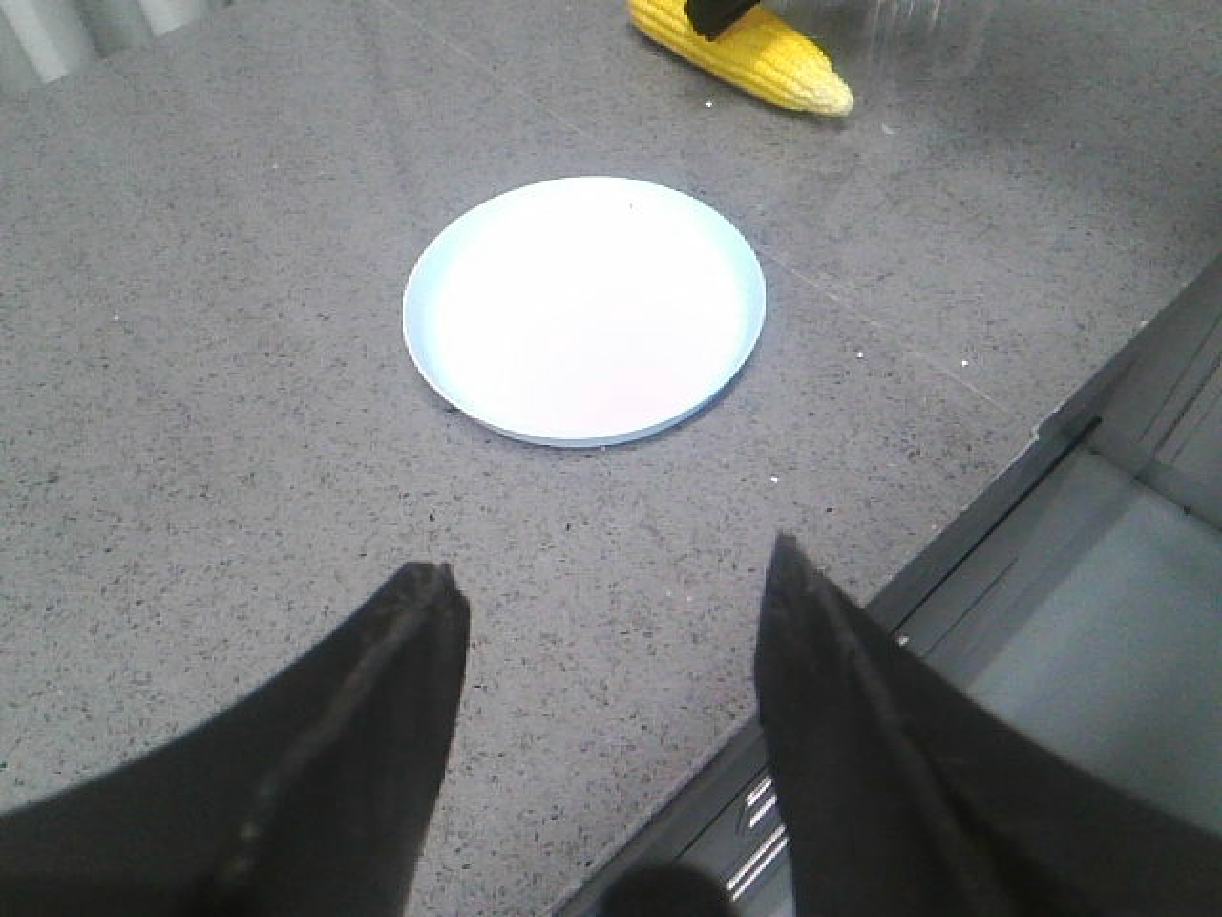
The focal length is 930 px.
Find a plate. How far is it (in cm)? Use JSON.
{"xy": [583, 310], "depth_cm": 49.0}
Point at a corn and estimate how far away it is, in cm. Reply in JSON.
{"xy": [760, 56], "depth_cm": 57.6}
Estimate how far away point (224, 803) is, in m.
0.067
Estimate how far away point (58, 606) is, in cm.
40.0
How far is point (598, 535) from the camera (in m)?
0.408
